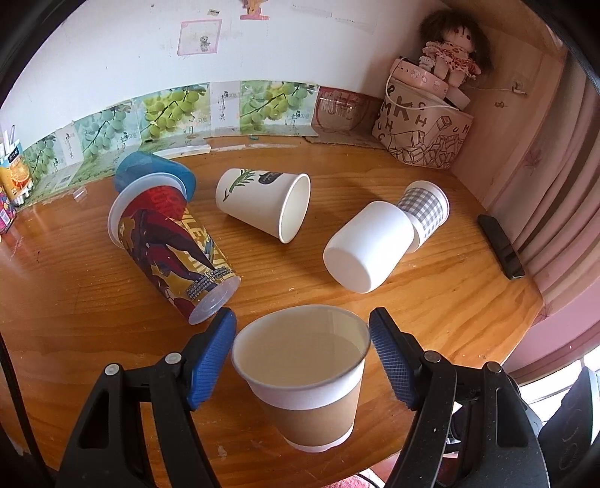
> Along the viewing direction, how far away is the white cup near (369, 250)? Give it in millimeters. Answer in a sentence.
The camera sees the white cup near (369, 250) at a depth of 191 millimetres.
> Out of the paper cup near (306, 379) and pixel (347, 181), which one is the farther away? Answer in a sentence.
Of the two, the paper cup near (306, 379) and pixel (347, 181), the farther is pixel (347, 181).
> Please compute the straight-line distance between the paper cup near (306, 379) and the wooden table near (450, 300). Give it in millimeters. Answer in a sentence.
The 3D distance between the paper cup near (306, 379) and the wooden table near (450, 300) comes to 240 millimetres.
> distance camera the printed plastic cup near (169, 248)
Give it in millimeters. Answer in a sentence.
Looking through the camera, the printed plastic cup near (169, 248) is about 143 millimetres away.
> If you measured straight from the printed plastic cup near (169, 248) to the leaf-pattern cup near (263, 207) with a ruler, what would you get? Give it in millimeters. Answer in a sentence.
The straight-line distance between the printed plastic cup near (169, 248) and the leaf-pattern cup near (263, 207) is 91 millimetres.
